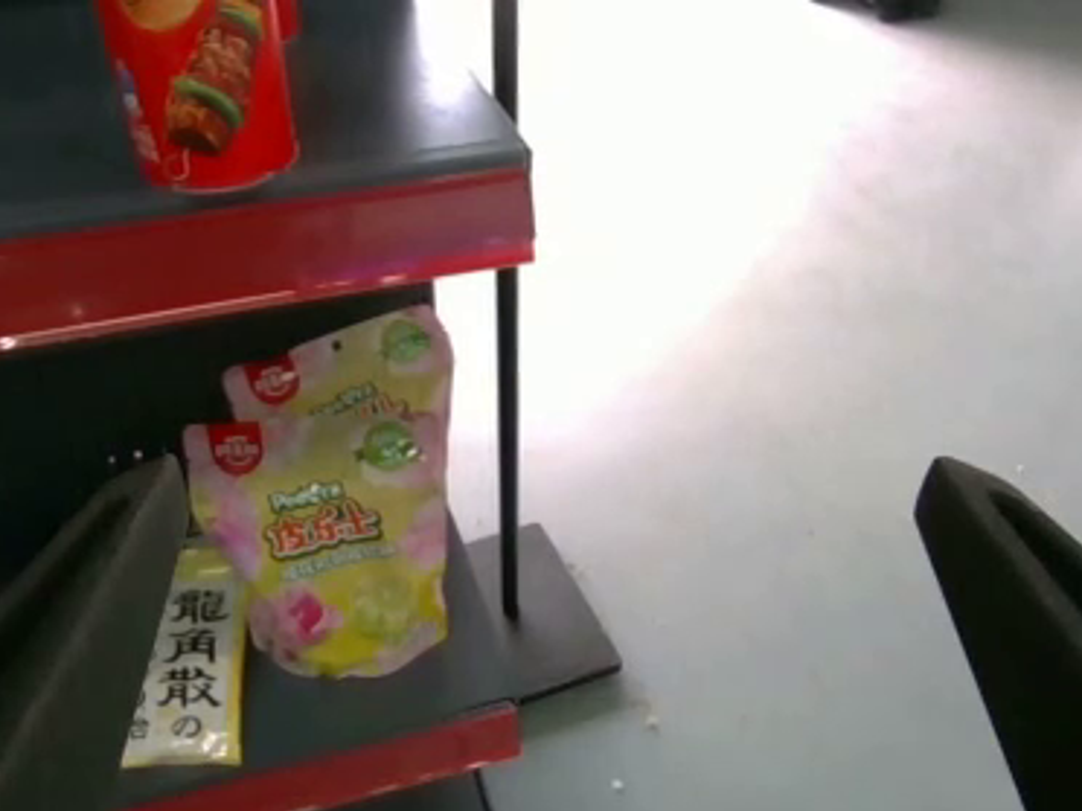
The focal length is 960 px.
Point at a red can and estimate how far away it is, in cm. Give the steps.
Position in the image: (196, 47)
Opposite edges: (123, 99), (285, 84)
Apparent size = √((285 − 123)² + (99 − 84)²) = 163 px
Real size ≈ 6.0 cm
Depth = focal length × real size ÷ apparent size = 960 × 6.0 ÷ 163 = 35.3 cm
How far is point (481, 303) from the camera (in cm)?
192.9
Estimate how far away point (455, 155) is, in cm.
39.6
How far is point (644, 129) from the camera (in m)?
2.444
